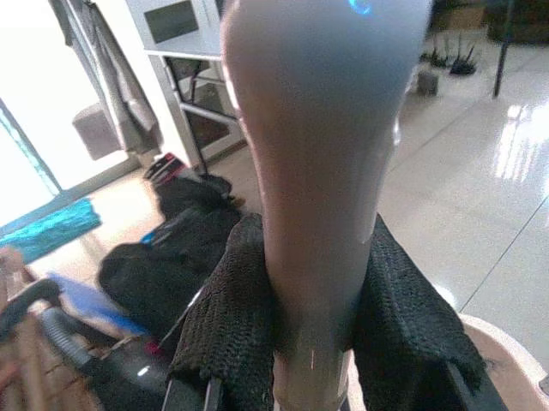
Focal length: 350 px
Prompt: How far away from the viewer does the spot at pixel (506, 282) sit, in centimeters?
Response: 91.3 centimeters

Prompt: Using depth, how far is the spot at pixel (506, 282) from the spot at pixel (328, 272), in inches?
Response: 41.5 inches

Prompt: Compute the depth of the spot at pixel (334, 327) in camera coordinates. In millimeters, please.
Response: 68 millimeters

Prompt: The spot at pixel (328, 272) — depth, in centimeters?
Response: 5.9 centimeters

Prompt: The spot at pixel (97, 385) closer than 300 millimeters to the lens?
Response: no

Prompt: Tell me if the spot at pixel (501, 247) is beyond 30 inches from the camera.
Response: yes

